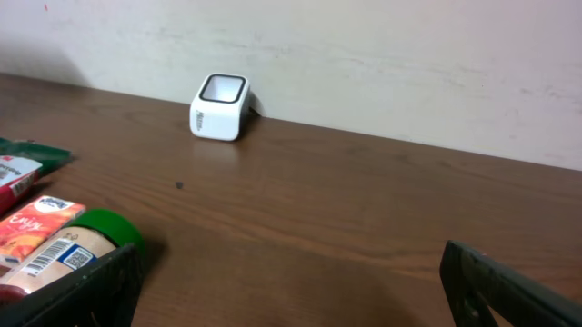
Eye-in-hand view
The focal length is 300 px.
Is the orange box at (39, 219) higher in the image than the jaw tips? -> Yes.
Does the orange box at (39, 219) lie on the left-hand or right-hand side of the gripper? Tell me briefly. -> Left, that's it.
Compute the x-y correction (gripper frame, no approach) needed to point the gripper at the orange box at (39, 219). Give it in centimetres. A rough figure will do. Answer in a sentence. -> The gripper should go 25 centimeters to the left and 10 centimeters down.
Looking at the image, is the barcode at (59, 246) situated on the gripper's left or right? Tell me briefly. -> Easy: left.
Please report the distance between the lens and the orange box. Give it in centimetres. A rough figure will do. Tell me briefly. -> Around 29 centimeters.
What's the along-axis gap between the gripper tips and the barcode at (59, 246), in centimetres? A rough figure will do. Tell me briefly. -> About 10 centimeters along the axis.
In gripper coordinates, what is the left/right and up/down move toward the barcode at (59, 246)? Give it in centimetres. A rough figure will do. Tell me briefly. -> You'd move 17 centimeters to the left and 7 centimeters down.
